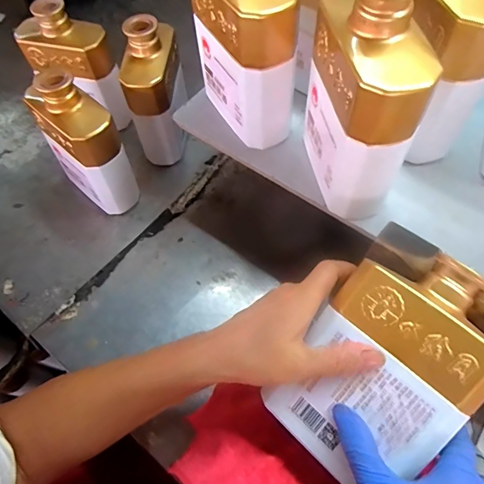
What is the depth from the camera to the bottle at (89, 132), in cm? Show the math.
Edge pixels: (45, 69), (126, 211)
Actual span parallel to the image plane ≈ 18.9 cm
Span in pixels = √((126 - 45)² + (211 - 69)²) = 163 px
Focal length ≈ 390 px
Depth = focal length × actual span / span in pixels = 390 × 18.9 / 163 = 45.2 cm
